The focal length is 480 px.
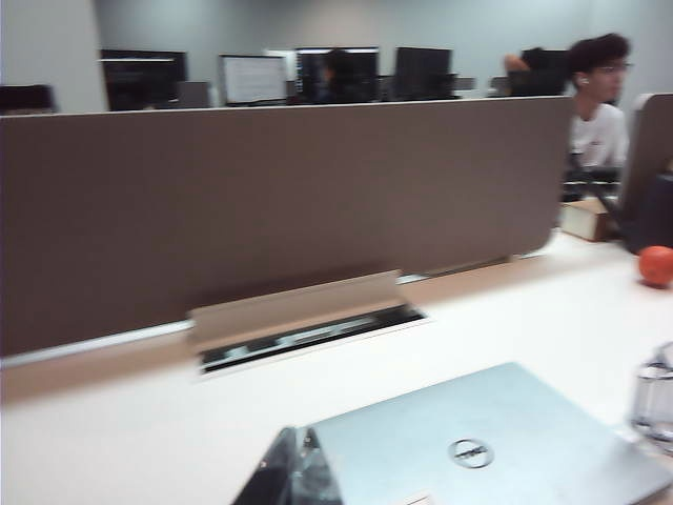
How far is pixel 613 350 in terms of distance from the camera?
0.713 metres

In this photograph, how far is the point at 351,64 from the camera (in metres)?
4.239

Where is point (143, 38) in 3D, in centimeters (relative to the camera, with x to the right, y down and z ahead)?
(-209.1, -223.1, 497.3)

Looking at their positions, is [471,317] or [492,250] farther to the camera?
[492,250]

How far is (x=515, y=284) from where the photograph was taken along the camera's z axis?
3.086ft

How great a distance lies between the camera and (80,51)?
2.296 metres

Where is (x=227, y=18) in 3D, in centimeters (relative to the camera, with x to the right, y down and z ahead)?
(-125.9, -251.7, 513.3)

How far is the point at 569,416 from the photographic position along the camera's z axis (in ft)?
1.798

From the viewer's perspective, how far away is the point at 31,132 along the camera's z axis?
0.604 metres

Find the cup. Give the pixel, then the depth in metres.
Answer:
[657, 406], 0.518 metres

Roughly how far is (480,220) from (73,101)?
7.259 feet

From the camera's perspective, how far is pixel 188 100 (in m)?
3.740

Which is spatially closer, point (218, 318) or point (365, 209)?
point (218, 318)

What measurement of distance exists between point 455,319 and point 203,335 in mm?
416

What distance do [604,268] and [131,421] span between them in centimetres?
92.5

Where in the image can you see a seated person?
(599, 105)

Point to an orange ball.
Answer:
(655, 264)

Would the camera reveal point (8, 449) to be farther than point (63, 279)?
No

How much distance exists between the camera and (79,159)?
63.6cm

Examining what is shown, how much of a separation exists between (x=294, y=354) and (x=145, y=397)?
21.0 centimetres
